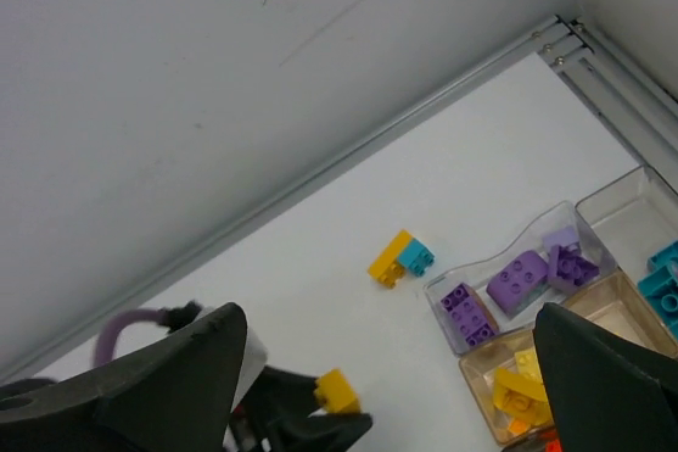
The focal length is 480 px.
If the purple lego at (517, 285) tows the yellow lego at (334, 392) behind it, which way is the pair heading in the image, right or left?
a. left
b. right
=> b
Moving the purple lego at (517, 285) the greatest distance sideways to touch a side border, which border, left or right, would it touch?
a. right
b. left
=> b
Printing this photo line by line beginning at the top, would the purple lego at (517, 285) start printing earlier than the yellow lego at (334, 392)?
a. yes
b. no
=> a
